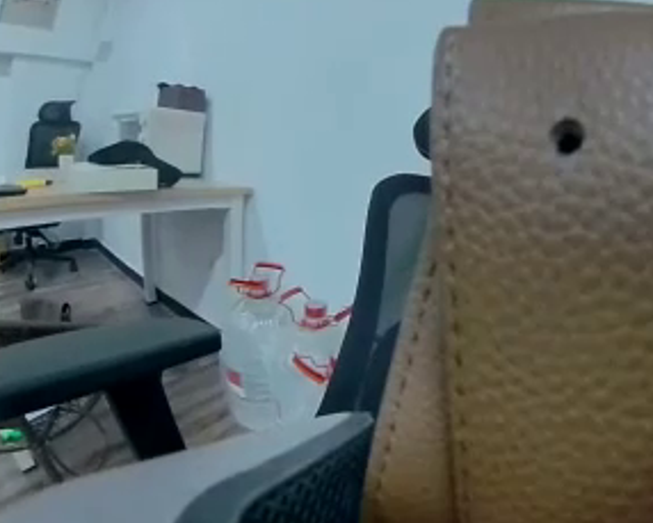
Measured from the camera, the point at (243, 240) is 1438 mm away.
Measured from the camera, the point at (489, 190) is 57 mm away.
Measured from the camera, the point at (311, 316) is 956 mm away.
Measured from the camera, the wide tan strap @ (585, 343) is 49 mm away.
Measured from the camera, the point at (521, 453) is 56 mm away.
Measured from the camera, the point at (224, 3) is 1426 mm away.
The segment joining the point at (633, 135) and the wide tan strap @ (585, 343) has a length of 41 mm.
